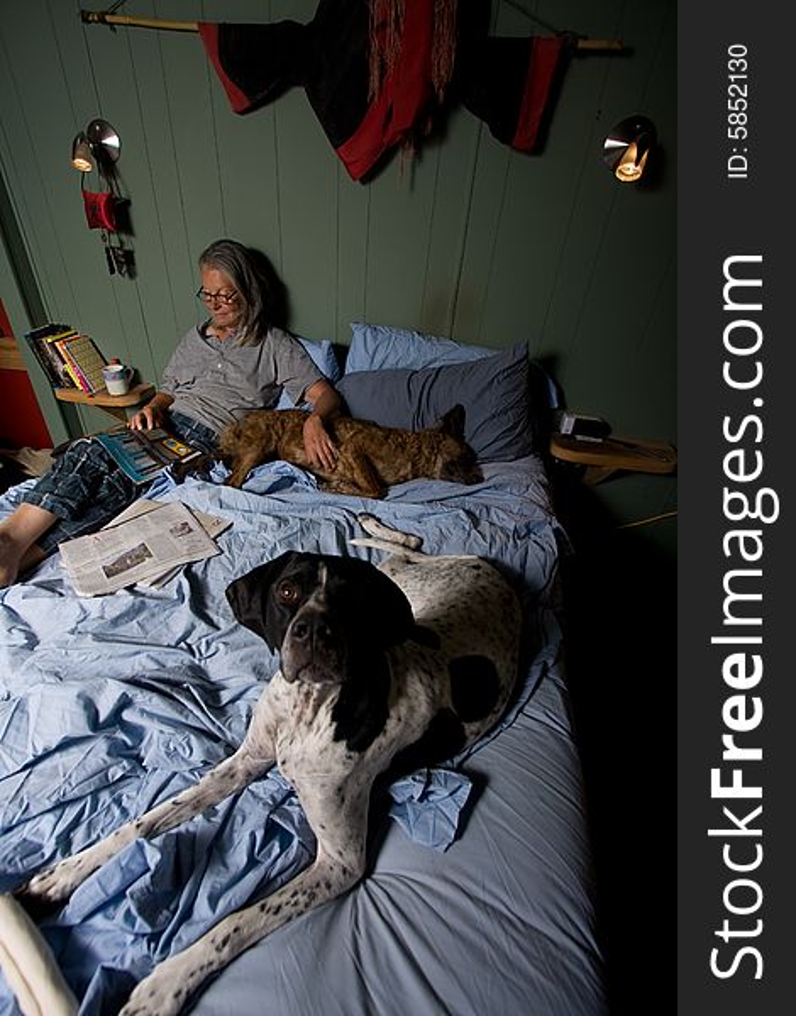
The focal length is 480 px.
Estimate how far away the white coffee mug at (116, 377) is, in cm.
279.3
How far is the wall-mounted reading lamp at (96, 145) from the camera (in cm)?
239.6
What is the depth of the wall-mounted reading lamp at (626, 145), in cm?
190.7
